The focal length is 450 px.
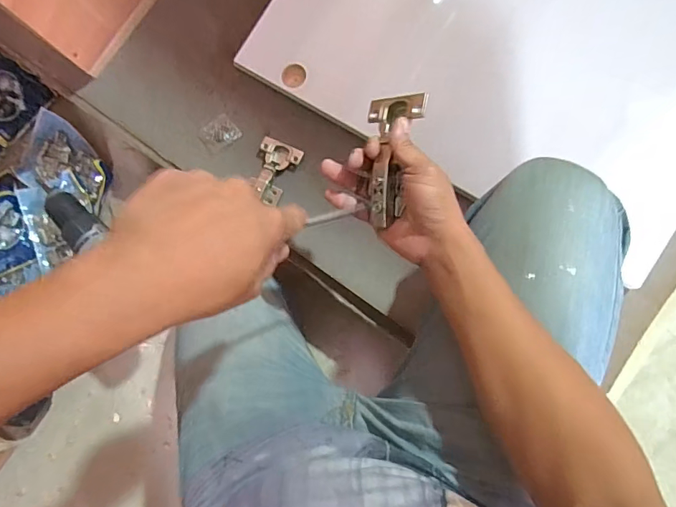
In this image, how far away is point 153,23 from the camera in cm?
70.0

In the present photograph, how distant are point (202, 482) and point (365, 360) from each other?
317mm

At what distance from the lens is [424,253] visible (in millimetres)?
399

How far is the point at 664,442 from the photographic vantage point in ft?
2.083

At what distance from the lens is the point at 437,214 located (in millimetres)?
384

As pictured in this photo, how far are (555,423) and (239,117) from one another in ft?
1.827

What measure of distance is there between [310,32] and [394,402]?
516 mm

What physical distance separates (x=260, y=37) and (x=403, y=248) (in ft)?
1.405

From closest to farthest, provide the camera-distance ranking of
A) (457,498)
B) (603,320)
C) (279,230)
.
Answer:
(279,230), (457,498), (603,320)

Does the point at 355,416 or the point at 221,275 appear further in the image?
the point at 355,416

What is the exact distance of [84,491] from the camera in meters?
0.745

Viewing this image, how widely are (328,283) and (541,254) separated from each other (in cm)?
30.8

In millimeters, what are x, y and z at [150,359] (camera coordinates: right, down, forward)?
(-313, 179, 753)

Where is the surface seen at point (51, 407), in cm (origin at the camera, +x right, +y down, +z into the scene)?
(-48.3, 26.1, 75.2)

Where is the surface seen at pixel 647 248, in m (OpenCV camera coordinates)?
(0.392, -0.006, 0.578)

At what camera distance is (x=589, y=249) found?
39.0cm

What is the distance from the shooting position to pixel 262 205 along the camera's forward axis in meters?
0.267

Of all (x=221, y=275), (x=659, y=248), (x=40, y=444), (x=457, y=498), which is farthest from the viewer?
(x=40, y=444)

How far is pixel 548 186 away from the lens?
0.405 meters

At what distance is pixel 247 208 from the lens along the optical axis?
262 millimetres

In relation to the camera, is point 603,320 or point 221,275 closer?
point 221,275

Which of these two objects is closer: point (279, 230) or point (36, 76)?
point (279, 230)

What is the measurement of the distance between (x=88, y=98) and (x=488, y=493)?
74.8cm
